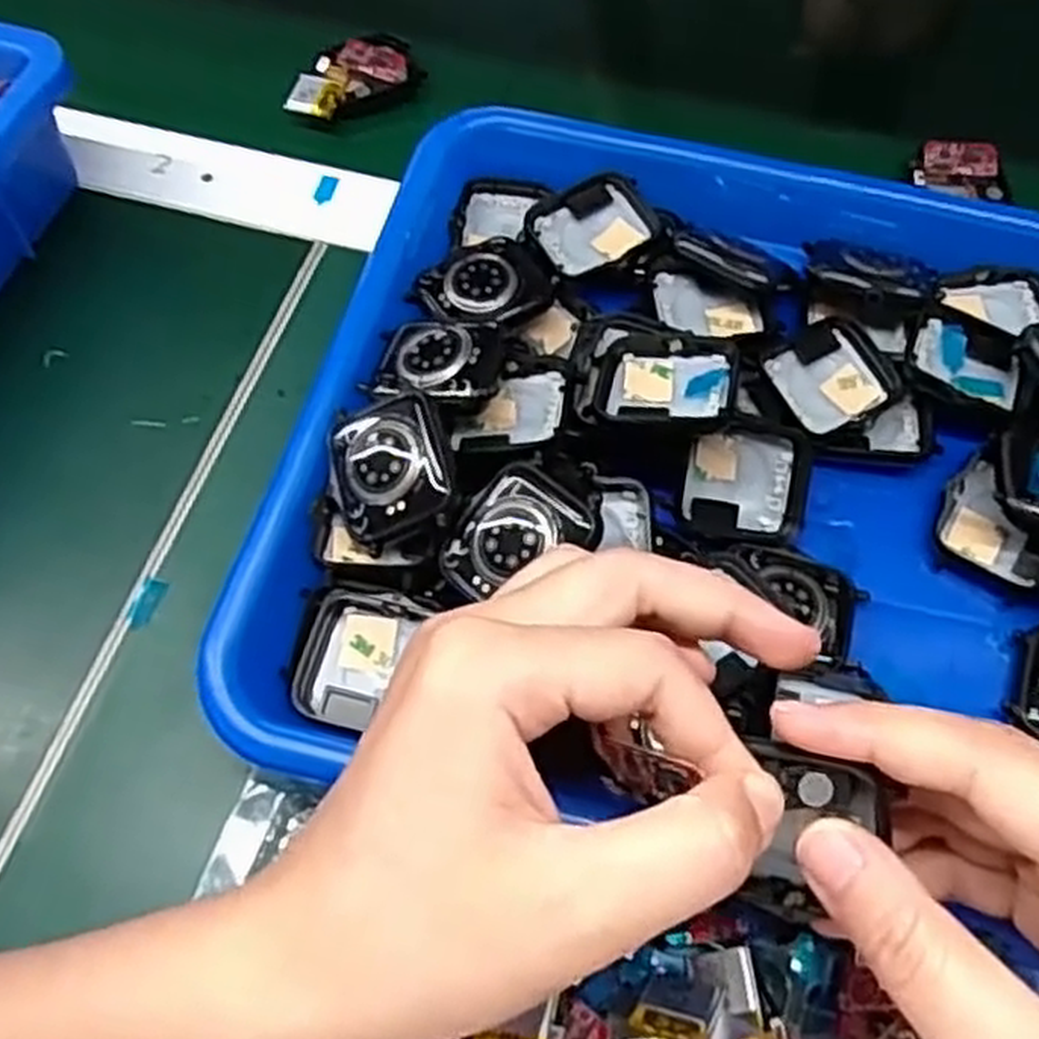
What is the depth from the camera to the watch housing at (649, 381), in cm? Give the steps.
Edge pixels: (582, 386), (736, 393)
Physical size across the view: about 4.7 cm
Size in the image = sqrt((736 - 582)^2 + (393 - 386)^2) = 154 px
Focal length: about 1010 px
Distance from the camera = focal length * physical size / size in the image = 1010 * 4.7 / 154 = 30.8 cm
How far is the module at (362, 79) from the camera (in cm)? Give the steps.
Edge pixels: (283, 109), (419, 66)
Physical size across the view: about 6.3 cm
Size in the image = sqrt((419 - 283)^2 + (109 - 66)^2) = 143 px
Distance from the camera = focal length * physical size / size in the image = 1010 * 6.3 / 143 = 44.5 cm
